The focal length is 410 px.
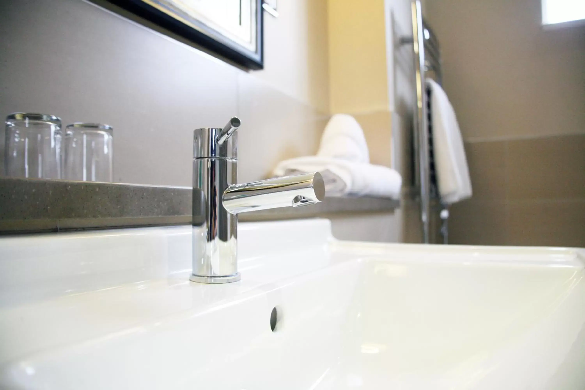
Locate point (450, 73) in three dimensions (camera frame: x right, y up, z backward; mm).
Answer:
(744, 574, -1917)

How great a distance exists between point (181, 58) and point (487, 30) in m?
1.65

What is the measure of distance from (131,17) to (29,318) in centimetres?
48

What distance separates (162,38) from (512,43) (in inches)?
66.4

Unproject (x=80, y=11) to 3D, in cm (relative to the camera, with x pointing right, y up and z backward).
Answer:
(-28, 24, -53)

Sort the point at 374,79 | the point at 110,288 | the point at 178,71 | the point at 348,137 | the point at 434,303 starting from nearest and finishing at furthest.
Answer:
the point at 110,288, the point at 434,303, the point at 178,71, the point at 348,137, the point at 374,79

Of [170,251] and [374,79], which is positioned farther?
[374,79]

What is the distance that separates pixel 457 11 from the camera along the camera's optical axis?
189cm

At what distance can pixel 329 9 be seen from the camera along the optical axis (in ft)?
4.52

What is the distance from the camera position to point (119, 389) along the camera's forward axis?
0.23 m

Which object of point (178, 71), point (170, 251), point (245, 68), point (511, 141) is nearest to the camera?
point (170, 251)

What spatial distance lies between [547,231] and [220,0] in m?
1.62

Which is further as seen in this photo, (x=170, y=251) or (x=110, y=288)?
(x=170, y=251)

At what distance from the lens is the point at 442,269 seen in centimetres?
54

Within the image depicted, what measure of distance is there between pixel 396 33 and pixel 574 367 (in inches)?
53.2

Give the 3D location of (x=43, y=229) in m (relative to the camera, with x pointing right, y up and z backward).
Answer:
(-0.21, -0.03, -0.35)

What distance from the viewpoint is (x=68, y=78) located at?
1.69 ft

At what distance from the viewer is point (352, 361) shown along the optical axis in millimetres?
483

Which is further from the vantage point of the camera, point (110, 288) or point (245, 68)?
point (245, 68)

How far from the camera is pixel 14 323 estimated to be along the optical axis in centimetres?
27

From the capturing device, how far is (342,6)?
53.7 inches

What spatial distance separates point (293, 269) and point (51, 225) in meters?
0.27

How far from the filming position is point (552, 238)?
5.55ft
